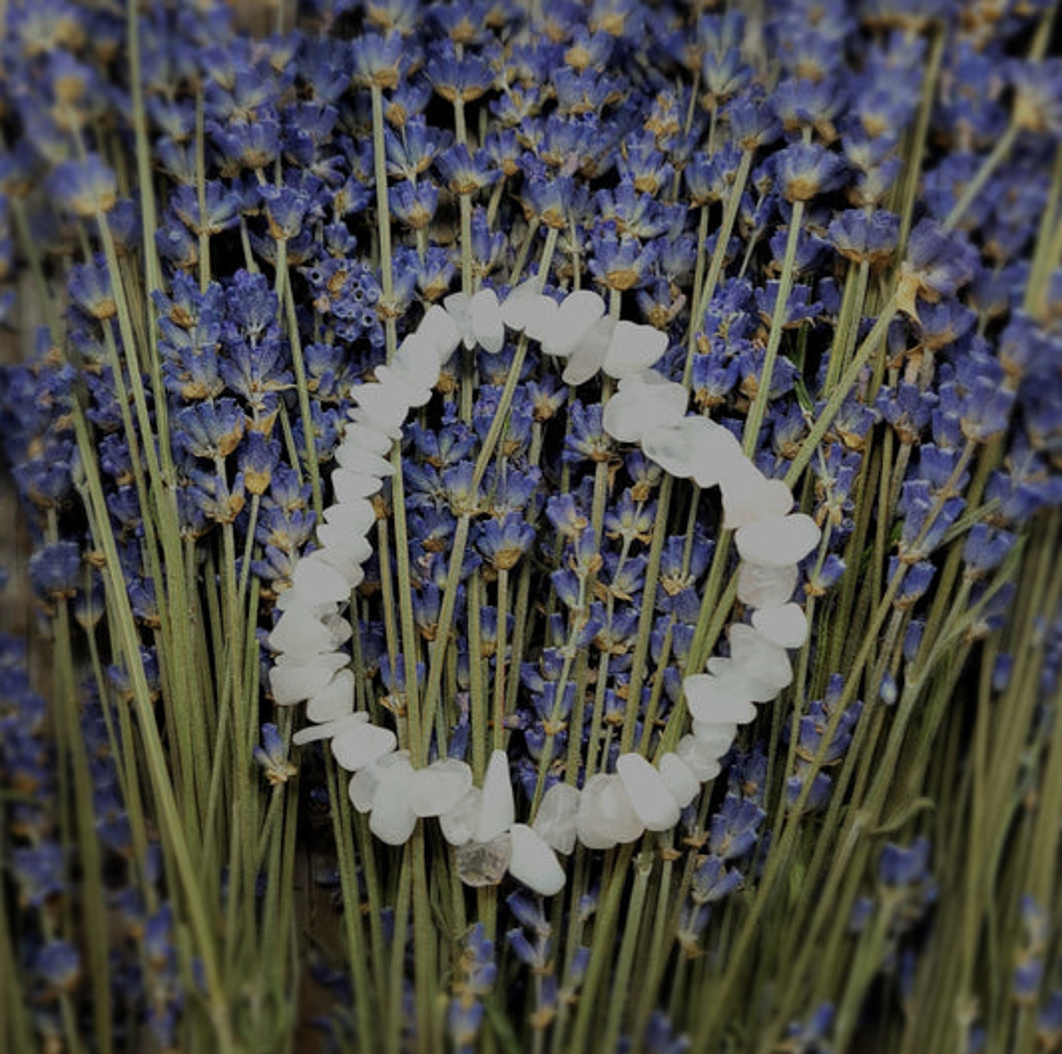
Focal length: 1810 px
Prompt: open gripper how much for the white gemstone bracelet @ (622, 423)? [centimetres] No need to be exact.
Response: 6

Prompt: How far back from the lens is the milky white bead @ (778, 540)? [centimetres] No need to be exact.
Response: 21

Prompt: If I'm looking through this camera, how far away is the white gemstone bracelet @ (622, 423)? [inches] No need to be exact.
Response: 9

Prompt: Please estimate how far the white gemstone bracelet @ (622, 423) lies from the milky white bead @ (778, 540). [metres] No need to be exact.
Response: 0.02

